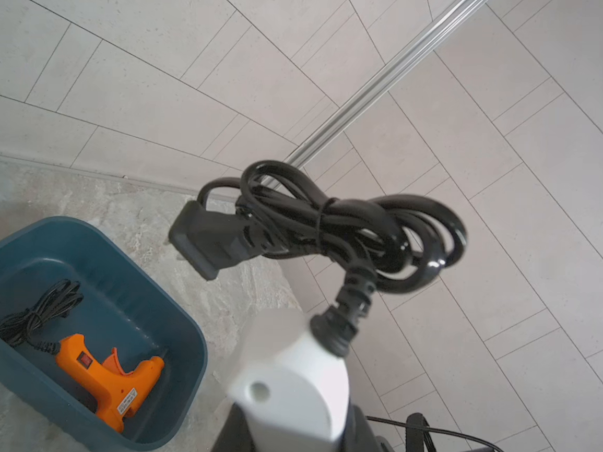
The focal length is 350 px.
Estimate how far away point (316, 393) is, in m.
0.07
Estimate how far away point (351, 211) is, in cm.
9.8
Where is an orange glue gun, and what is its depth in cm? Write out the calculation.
Pixel: (118, 388)
Opposite edges: (62, 340), (145, 399)
Apparent size = sqrt((145 - 62)^2 + (399 - 340)^2) = 102 px
Actual size ≈ 11.0 cm
Distance = focal length * actual size / apparent size = 350 * 11.0 / 102 = 37.7 cm
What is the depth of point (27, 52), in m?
0.39
